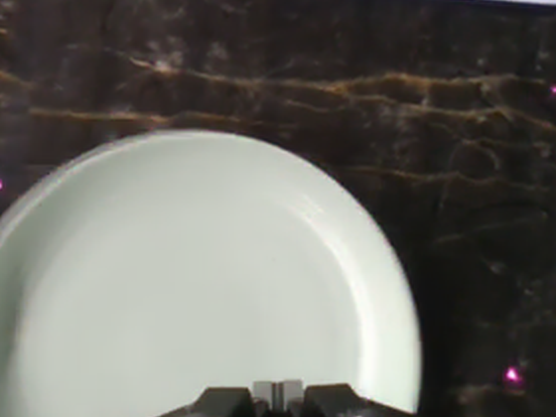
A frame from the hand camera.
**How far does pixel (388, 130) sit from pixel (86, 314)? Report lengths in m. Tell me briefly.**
It's about 0.163 m.

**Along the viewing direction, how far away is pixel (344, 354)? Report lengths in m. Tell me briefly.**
It's roughly 0.414 m from the lens.

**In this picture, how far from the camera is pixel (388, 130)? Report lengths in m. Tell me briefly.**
It's about 0.422 m away.

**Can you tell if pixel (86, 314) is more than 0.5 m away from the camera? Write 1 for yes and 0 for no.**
0

